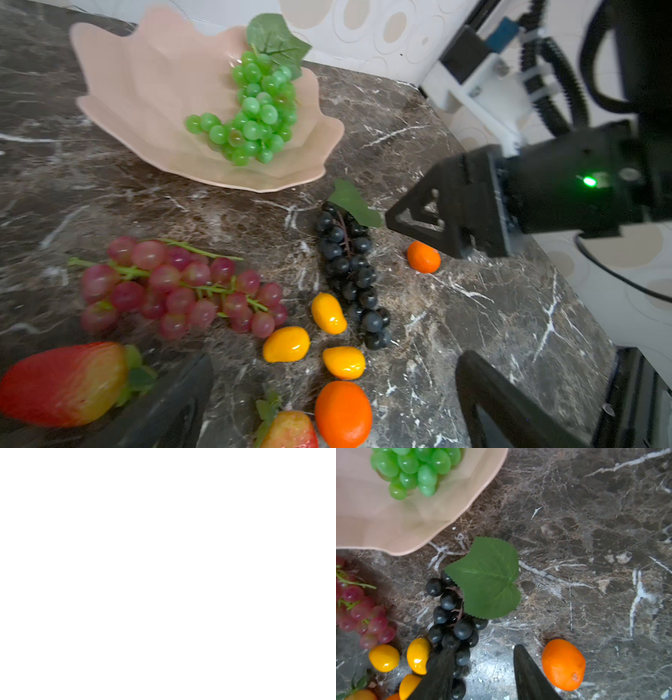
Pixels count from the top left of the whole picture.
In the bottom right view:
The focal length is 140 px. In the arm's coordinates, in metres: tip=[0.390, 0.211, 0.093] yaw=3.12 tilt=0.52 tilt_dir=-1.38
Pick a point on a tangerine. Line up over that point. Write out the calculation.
Tangerine: at (563, 664)
Going straight down, the gripper lands at: (488, 626)
Gap right in the picture ≈ 0.073 m
Gap up in the picture ≈ -0.032 m
Picture right, in the arm's axes = (cos(yaw), sin(yaw)) = (cos(3.12), sin(3.12)) = (-1.000, 0.022)
Picture up, in the arm's axes = (-sin(yaw), cos(yaw)) = (-0.022, -1.000)
Move = gap right · picture right + gap up · picture up = 0.073 · (-1.000, 0.022) + (-0.032) · (-0.022, -1.000) = (-0.072, 0.034) m
Goal = tip + move = (0.390, 0.211) + (-0.072, 0.034) = (0.318, 0.245) m
Distance to move = √((-0.072)² + 0.034²) = 0.080 m
Lined up before moving (within 0.02 m)? 0.080 ≥ 0.02, so no
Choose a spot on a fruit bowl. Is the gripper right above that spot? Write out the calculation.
Fruit bowl: at (348, 513)
Going straight down, the gripper lands at: (488, 626)
Gap right in the picture ≈ -0.148 m
Gap up in the picture ≈ 0.114 m
Picture right, in the arm's axes = (cos(yaw), sin(yaw)) = (cos(3.12), sin(3.12)) = (-1.000, 0.022)
Picture up, in the arm's axes = (-sin(yaw), cos(yaw)) = (-0.022, -1.000)
Move = gap right · picture right + gap up · picture up = -0.148 · (-1.000, 0.022) + 0.114 · (-0.022, -1.000) = (0.145, -0.117) m
Goal = tip + move = (0.390, 0.211) + (0.145, -0.117) = (0.535, 0.094) m
Distance to move = √(0.145² + (-0.117)²) = 0.186 m
Lined up (within 0.02 m)? 0.186 ≥ 0.02, so no
